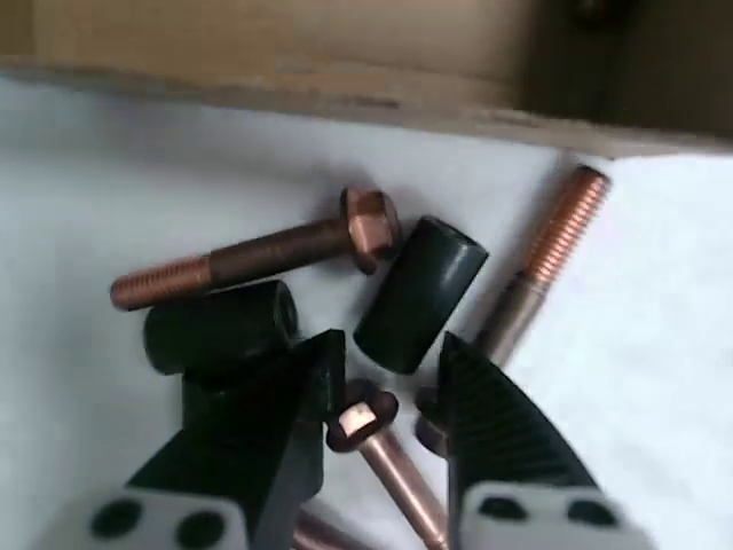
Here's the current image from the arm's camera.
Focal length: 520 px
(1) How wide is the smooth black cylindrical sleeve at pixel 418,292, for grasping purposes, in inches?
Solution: It's about 0.7 in across.
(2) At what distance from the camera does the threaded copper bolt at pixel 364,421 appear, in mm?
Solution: 131 mm or so.
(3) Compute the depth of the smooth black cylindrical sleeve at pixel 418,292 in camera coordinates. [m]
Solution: Its depth is about 0.122 m.
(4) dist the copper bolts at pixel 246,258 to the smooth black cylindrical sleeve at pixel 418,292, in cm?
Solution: Best guess: 4.6 cm.
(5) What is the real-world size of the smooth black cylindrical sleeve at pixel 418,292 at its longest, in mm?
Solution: About 39 mm.
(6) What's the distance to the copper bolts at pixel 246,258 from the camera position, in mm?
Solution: Around 134 mm.
